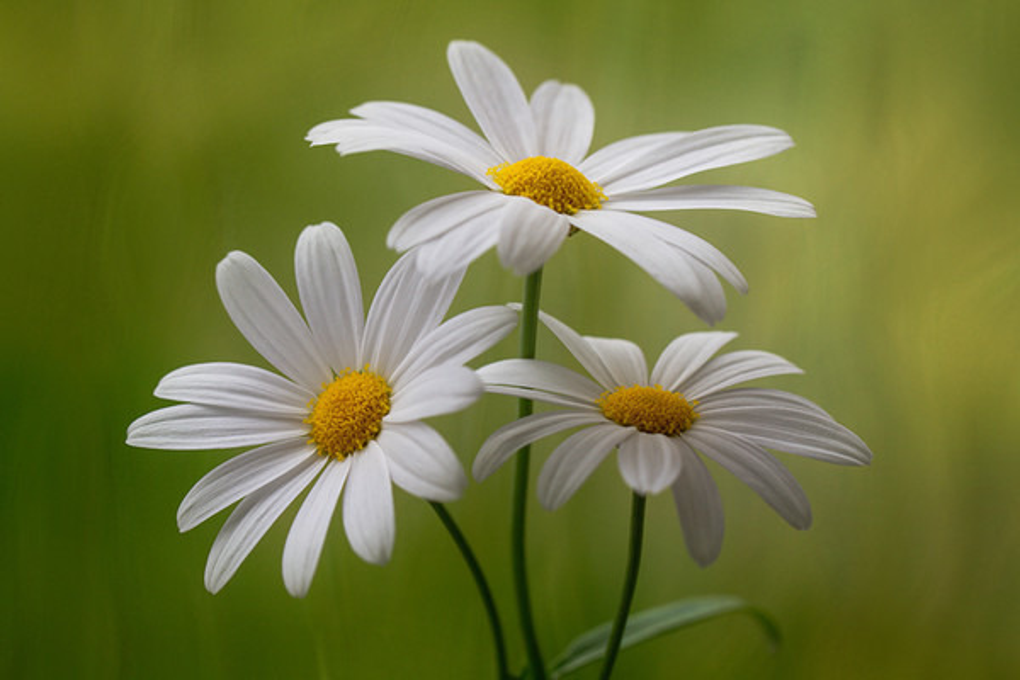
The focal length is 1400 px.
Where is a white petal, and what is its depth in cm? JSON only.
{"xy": [713, 201], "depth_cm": 15.4}
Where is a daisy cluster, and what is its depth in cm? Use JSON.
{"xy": [424, 352], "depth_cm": 15.0}
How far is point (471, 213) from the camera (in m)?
0.143
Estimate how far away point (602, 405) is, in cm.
15.4
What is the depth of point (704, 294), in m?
0.138
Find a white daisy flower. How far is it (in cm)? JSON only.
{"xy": [560, 181], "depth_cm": 15.4}
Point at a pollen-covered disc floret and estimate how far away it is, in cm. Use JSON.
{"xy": [549, 184], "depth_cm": 15.4}
